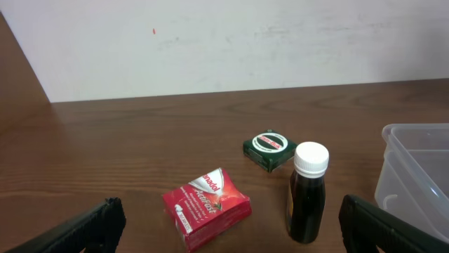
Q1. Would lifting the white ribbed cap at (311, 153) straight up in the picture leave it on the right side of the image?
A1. Yes

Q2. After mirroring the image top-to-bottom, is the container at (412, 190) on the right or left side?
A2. Right

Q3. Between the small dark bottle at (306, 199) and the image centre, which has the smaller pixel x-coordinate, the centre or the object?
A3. The centre

